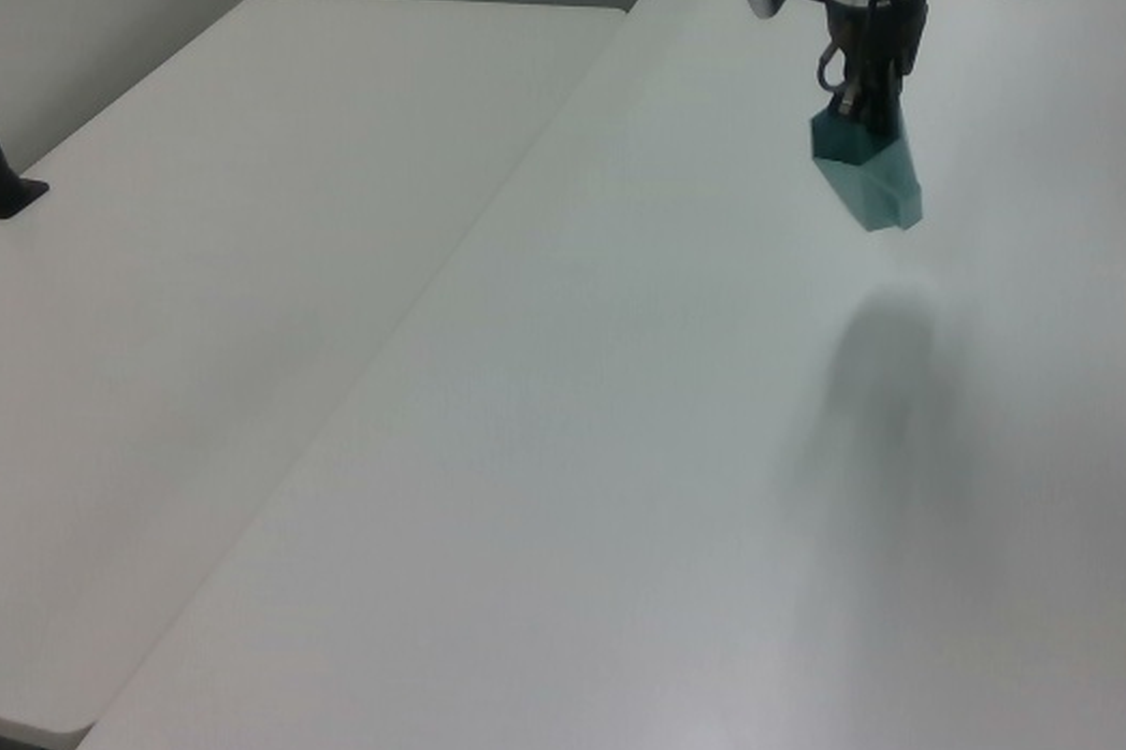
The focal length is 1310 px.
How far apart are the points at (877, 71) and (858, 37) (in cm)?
5.4
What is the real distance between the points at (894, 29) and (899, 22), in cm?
0.6
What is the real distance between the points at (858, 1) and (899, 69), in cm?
12.7
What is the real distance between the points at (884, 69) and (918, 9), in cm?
6.2
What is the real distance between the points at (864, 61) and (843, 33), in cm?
3.0
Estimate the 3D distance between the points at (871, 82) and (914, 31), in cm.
5.7
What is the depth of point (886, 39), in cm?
97.7
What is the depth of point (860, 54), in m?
0.99
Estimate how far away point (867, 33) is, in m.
0.97
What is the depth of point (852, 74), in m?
1.01
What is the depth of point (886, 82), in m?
1.03
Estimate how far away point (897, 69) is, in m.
1.05
